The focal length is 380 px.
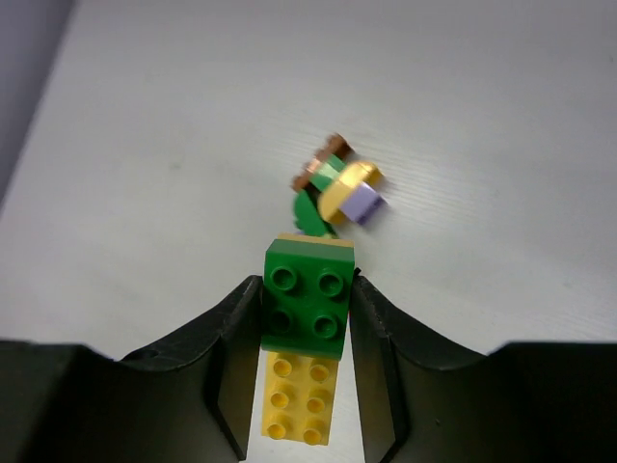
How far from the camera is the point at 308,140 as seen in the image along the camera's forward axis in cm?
36.1

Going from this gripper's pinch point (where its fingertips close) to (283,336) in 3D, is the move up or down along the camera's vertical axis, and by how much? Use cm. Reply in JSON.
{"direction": "down", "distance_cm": 1.9}

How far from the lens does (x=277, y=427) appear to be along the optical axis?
6.60 inches

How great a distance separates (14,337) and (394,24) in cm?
57.2

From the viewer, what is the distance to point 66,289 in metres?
0.46

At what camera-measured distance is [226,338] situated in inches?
3.32

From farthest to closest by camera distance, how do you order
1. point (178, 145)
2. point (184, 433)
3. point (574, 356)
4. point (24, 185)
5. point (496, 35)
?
point (24, 185)
point (178, 145)
point (496, 35)
point (184, 433)
point (574, 356)

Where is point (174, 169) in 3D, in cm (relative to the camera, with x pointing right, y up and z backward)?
(-14.2, 6.6, -41.5)

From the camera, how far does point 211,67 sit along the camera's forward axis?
0.41 metres

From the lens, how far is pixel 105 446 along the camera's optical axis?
41mm

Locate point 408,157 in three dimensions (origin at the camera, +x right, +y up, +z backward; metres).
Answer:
(0.088, 0.062, -0.325)

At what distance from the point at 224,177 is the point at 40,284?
289 millimetres

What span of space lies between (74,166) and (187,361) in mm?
500

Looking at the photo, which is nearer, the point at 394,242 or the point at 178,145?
the point at 394,242

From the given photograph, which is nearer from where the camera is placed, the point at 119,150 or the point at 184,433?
the point at 184,433

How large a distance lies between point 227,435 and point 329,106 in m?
0.32

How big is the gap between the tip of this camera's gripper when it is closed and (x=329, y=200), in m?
0.17

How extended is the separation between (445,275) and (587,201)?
114 mm

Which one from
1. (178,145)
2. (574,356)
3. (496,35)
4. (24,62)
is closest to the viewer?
(574,356)

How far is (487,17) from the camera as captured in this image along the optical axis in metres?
0.31

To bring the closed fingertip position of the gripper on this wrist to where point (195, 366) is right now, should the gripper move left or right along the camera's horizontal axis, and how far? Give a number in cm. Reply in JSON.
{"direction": "left", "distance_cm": 1.8}

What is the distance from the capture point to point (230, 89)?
401 millimetres

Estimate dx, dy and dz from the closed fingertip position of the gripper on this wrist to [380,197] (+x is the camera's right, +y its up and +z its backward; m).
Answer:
(0.064, 0.049, -0.176)

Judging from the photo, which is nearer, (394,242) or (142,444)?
(142,444)

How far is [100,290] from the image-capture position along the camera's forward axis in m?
0.43

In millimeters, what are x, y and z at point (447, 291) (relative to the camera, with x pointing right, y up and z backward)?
(113, -49, -301)

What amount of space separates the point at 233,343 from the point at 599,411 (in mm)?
73
